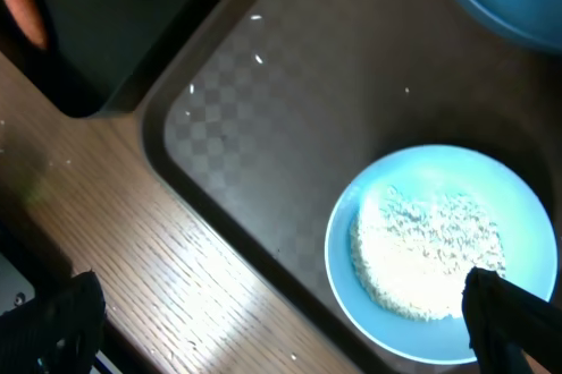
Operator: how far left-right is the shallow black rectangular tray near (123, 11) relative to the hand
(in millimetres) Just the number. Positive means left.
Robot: 122
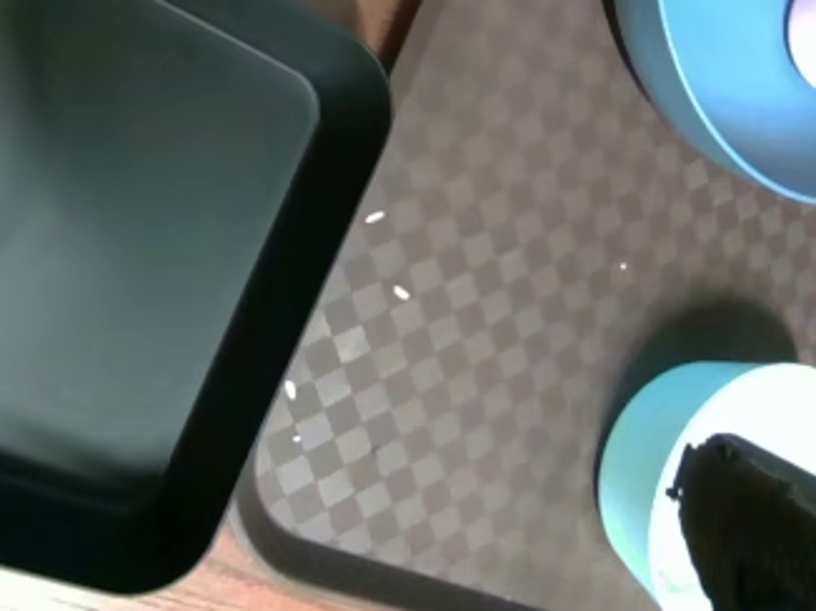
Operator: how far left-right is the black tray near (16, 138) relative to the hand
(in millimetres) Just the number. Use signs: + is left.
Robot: 90
